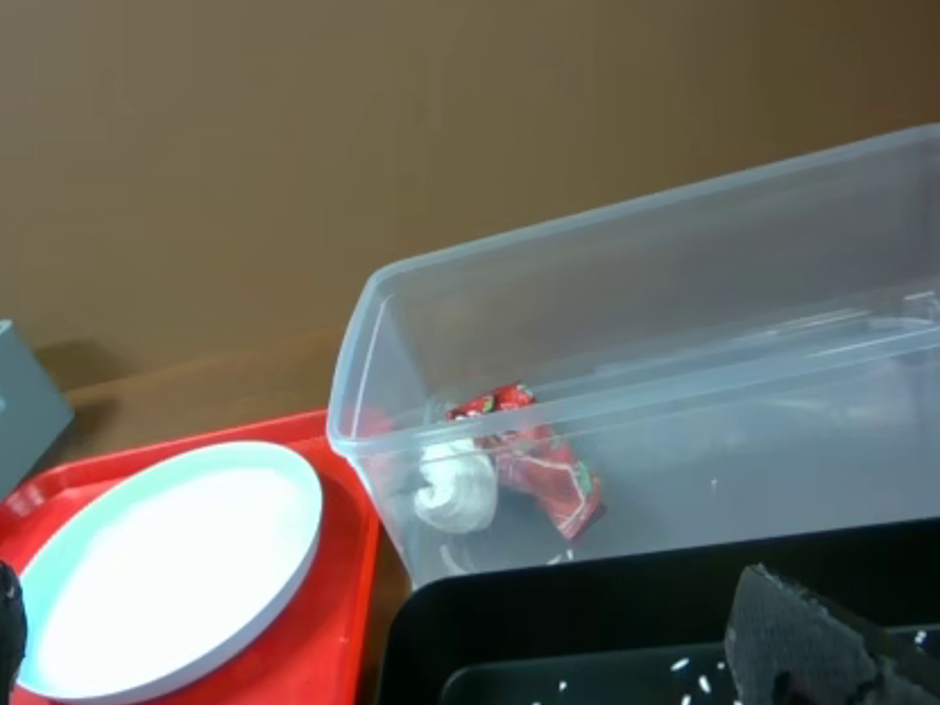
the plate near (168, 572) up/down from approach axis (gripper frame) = 8.9 in down.
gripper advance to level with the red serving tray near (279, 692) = 5.9 in.
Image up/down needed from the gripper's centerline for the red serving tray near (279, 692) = Down.
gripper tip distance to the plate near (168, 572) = 13.9 in.
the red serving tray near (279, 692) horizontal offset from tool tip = 1.7 in to the left.
